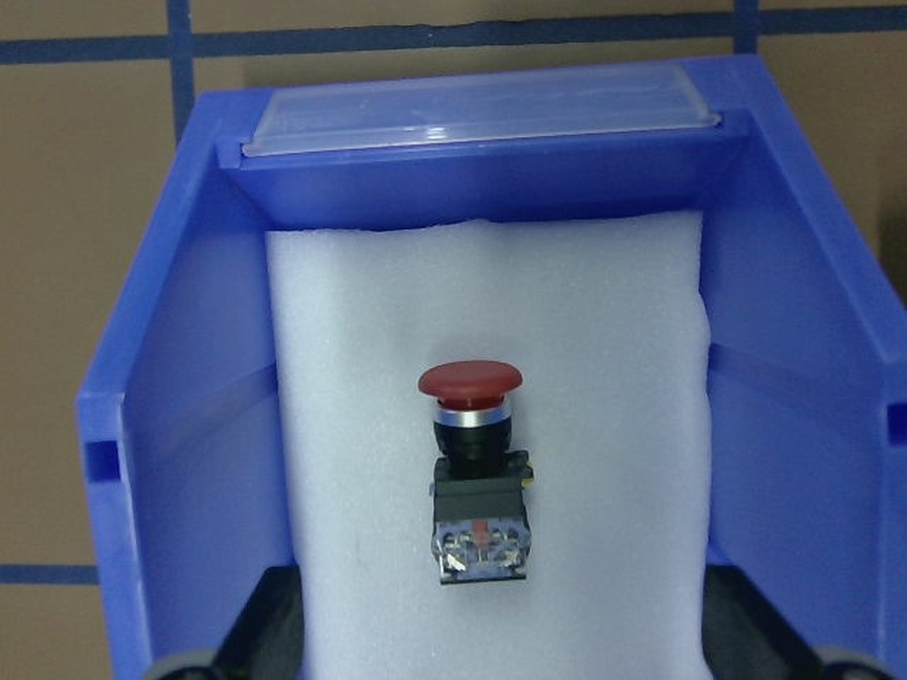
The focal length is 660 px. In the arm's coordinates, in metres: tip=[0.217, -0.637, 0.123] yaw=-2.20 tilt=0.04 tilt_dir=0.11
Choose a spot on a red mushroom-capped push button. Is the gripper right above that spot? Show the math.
Red mushroom-capped push button: pixel (475, 475)
Where the gripper would land: (499, 483)
Gap right in the image ~ -0.009 m
Gap up in the image ~ 0.002 m
Image right, in the arm's axes = (cos(yaw), sin(yaw)) = (cos(-2.20), sin(-2.20)) = (-0.589, -0.808)
Image up, in the arm's axes = (-sin(yaw), cos(yaw)) = (0.808, -0.589)
Move = gap right * image right + gap up * image up = -0.009 * (-0.589, -0.808) + 0.002 * (0.808, -0.589) = (0.007, 0.006) m
Goal = tip + move = (0.217, -0.637) + (0.007, 0.006) = (0.224, -0.631) m
Distance to move = sqrt(0.007**2 + 0.006**2) = 0.009 m
Lined up (within 0.02 m)? 0.009 < 0.02, so yes
